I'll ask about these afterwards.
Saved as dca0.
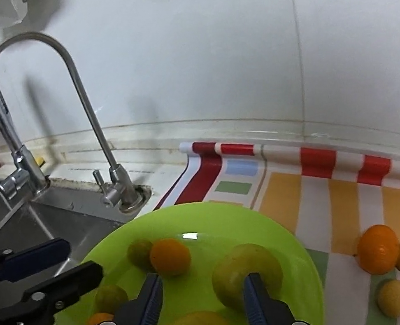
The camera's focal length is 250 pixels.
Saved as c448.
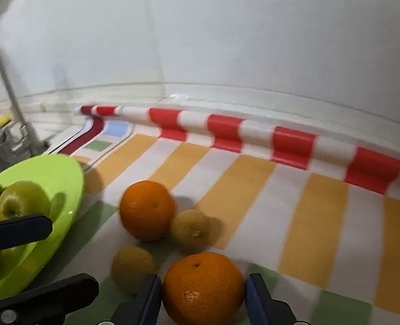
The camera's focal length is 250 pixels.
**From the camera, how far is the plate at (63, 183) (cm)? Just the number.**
22.5

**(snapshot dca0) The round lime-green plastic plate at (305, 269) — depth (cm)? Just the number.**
16.7

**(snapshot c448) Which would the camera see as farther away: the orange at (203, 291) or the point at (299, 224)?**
point at (299, 224)

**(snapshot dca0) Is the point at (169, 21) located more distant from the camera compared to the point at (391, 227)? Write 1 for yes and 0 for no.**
1

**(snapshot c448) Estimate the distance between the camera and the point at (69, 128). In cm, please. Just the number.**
39.4

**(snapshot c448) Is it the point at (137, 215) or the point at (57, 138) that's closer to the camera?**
point at (137, 215)

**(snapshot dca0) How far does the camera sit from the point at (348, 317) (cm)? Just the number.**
14.0

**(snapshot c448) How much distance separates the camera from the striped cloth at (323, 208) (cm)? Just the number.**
18.0

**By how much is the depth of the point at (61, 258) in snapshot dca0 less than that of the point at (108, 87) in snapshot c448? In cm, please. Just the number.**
17.9

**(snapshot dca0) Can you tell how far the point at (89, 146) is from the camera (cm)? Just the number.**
44.9

